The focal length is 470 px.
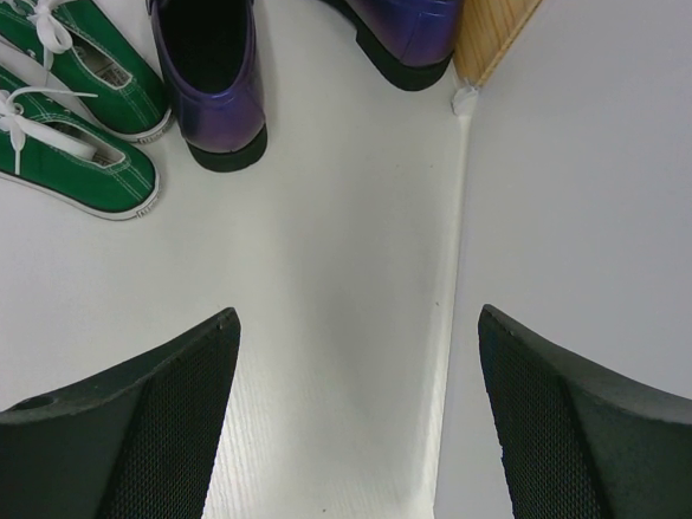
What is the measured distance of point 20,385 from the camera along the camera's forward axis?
375 mm

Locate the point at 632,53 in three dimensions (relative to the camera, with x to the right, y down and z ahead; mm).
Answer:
(143, -103, 225)

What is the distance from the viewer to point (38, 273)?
1.287 feet

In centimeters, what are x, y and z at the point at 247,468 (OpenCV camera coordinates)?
(-8.1, 17.3, 38.3)

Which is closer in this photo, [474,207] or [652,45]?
[652,45]

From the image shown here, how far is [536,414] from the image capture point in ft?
0.316

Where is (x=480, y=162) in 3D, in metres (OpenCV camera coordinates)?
(0.125, -0.090, 0.424)

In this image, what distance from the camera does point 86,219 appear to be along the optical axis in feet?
1.331

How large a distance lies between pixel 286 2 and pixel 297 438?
420mm

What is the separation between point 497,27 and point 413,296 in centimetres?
24.3

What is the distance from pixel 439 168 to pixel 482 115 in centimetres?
6.3

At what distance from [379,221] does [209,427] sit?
1.092 feet

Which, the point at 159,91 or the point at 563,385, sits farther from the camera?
the point at 159,91

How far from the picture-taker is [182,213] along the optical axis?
16.42 inches

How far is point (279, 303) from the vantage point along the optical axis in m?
0.412

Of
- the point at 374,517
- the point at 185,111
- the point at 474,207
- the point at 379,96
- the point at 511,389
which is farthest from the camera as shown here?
the point at 379,96

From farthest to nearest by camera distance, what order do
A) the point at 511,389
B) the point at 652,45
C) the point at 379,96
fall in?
1. the point at 379,96
2. the point at 652,45
3. the point at 511,389

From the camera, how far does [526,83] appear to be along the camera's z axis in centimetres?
34.0

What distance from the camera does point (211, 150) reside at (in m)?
0.392

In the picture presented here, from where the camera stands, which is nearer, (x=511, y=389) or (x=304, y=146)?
(x=511, y=389)

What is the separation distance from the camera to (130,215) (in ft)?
1.316

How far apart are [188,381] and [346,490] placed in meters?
0.330

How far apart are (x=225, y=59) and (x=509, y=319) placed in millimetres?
335
